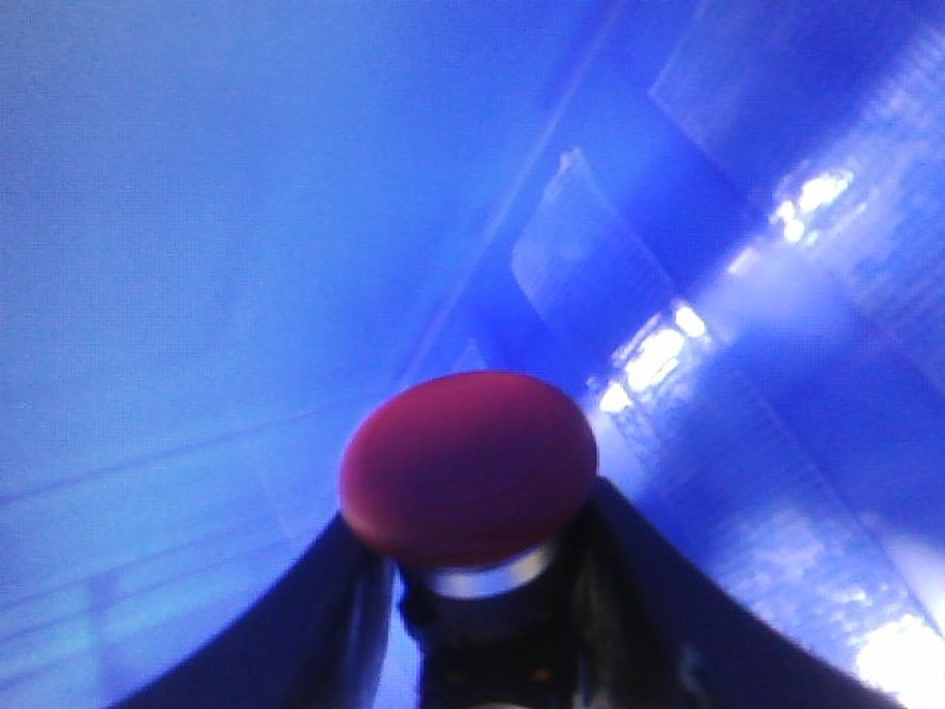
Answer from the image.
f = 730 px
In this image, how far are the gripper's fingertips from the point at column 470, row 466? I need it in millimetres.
Approximately 30 mm.
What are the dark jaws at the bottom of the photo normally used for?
They are normally used for gripping and holding objects.
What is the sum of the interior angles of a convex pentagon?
540 degrees
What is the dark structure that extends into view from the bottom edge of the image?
It appears to be the gripper of the robot or hand-held device carrying the camera.
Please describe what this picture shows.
The picture shows a blurry, rounded red object near dark gripper jaws, against a blue-lit background with shiny, reflective surfaces on the right.
